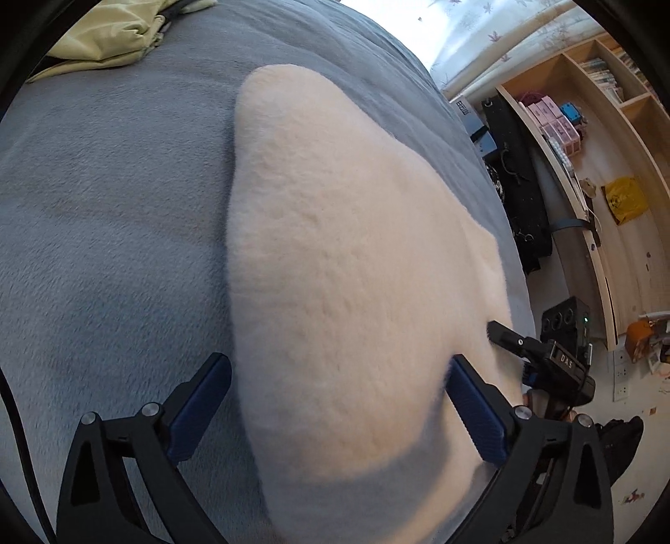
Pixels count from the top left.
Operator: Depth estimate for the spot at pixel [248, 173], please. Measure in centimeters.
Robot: 9.9 cm.
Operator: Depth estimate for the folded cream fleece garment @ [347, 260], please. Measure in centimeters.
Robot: 8.1 cm.
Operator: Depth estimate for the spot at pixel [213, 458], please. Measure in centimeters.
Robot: 8.6 cm.
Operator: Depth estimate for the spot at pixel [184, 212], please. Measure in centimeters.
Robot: 10.9 cm.
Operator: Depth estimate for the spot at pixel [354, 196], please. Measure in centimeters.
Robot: 9.0 cm.
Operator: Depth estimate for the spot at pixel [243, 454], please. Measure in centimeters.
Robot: 9.4 cm.
